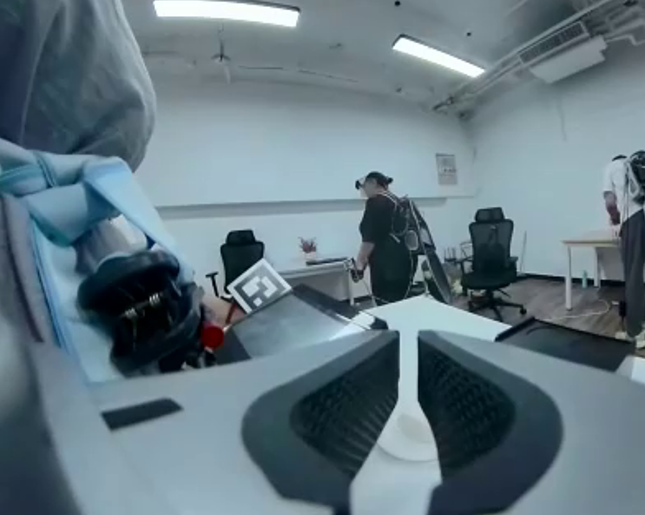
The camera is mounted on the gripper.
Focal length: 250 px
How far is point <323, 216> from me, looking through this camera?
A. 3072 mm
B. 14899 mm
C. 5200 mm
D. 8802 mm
A.
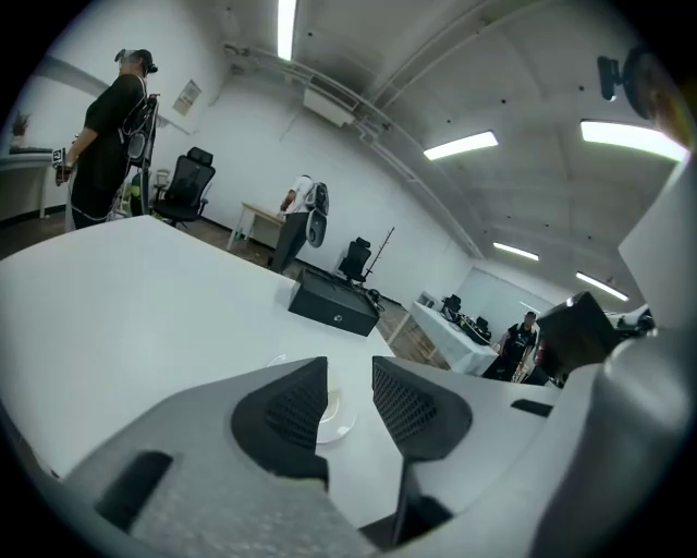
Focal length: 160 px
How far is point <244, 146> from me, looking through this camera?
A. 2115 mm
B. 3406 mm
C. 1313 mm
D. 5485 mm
A.
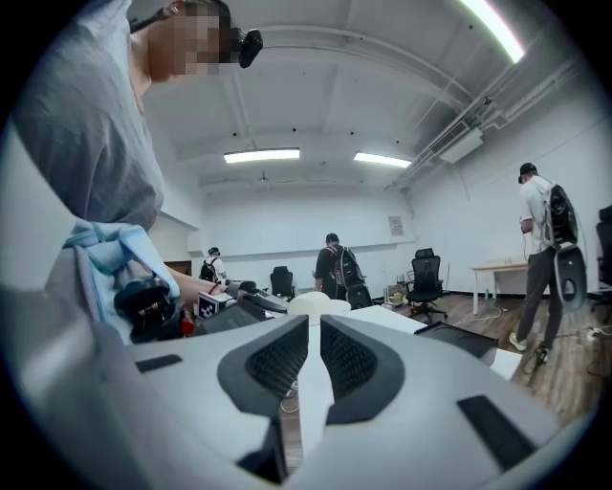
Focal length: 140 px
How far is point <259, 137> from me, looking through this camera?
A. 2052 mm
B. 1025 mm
A.
